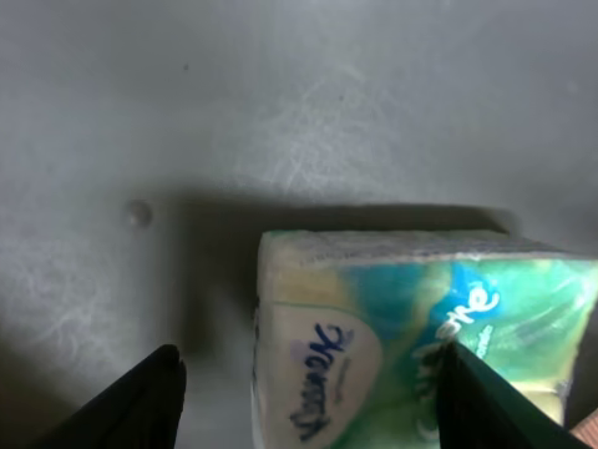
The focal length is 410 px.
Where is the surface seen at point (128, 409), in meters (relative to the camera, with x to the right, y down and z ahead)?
(-0.028, 0.031, 0.066)

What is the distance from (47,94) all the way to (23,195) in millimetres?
24

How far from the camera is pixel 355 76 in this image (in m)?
0.10

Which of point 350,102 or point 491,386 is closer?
point 491,386

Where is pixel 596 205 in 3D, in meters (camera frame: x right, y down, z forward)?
(0.085, -0.005, 0.116)

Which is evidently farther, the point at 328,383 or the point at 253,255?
the point at 253,255

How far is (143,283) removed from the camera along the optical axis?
0.10 meters

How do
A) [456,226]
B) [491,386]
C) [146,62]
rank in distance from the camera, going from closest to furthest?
[491,386], [146,62], [456,226]

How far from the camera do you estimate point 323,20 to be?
9.5cm

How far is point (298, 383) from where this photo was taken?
0.07 m

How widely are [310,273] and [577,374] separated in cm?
9.7

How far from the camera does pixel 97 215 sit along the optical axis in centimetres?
9.5

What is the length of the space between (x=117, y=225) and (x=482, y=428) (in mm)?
87

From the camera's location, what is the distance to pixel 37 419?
0.10 metres

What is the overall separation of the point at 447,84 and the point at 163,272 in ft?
0.28

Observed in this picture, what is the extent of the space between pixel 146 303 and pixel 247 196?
0.04 m

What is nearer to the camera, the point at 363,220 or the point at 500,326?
the point at 500,326

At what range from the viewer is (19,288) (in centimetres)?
9.6

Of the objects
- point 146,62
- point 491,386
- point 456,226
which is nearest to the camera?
point 491,386

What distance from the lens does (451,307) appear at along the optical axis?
7.8cm

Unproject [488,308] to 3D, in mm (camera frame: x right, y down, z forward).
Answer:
(37, 17, 80)

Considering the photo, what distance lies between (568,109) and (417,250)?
0.07 meters

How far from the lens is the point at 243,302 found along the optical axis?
10.5 centimetres
